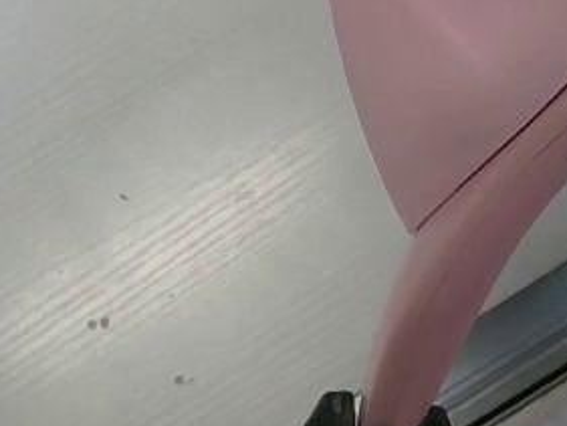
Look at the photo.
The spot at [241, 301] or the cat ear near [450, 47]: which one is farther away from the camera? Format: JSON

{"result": "spot at [241, 301]"}

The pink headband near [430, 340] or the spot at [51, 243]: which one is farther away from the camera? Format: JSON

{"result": "spot at [51, 243]"}

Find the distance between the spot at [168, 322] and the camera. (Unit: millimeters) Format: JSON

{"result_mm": 340}

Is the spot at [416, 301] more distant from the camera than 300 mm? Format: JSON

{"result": false}

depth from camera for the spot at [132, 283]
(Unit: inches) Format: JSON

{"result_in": 13.4}

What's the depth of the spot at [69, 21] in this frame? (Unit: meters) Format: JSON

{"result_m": 0.344}

